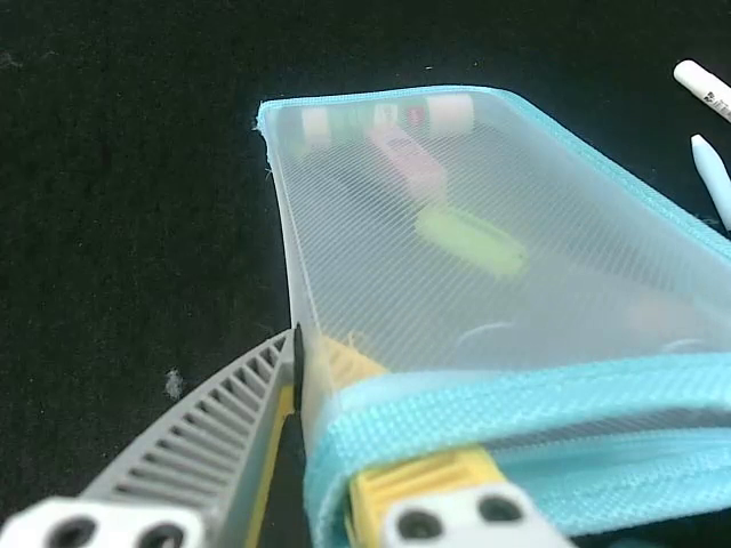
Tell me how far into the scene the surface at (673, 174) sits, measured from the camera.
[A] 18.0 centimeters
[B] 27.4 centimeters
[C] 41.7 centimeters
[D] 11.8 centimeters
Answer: [B] 27.4 centimeters
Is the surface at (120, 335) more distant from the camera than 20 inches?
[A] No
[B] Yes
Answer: [A] No
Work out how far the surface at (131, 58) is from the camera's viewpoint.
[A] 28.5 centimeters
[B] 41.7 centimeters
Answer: [A] 28.5 centimeters
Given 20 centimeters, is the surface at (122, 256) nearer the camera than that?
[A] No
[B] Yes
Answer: [A] No
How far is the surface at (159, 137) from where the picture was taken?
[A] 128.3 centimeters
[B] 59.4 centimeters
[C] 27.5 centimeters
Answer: [C] 27.5 centimeters
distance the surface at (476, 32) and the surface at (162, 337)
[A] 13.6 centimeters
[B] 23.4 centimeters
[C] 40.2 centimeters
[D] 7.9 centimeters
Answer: [B] 23.4 centimeters
